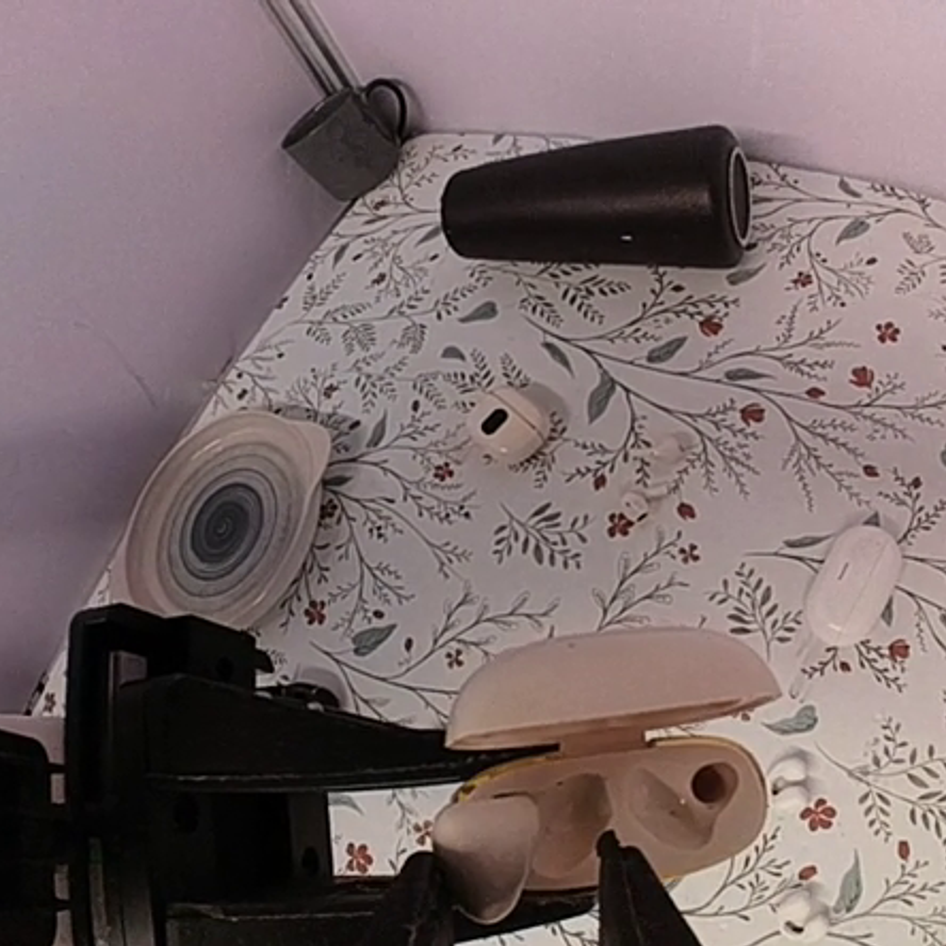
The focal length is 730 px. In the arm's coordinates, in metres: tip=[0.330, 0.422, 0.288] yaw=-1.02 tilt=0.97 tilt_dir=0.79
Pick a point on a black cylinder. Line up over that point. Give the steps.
Black cylinder: pixel (661, 201)
Going straight down, the gripper lands at: (549, 876)
Gap right in the image ≈ 0.034 m
Gap up in the image ≈ 0.367 m
Image right, in the arm's axes = (cos(yaw), sin(yaw)) = (cos(-1.02), sin(-1.02)) = (0.523, -0.852)
Image up, in the arm's axes = (-sin(yaw), cos(yaw)) = (0.852, 0.523)
Move = gap right * image right + gap up * image up = 0.034 * (0.523, -0.852) + 0.367 * (0.852, 0.523) = (0.330, 0.163) m
Goal = tip + move = (0.330, 0.422) + (0.330, 0.163) = (0.660, 0.585) m
Distance to move = sqrt(0.330^2 + 0.163^2) = 0.368 m
Already lined up (within 0.02 m)? 0.368 >= 0.02, so no
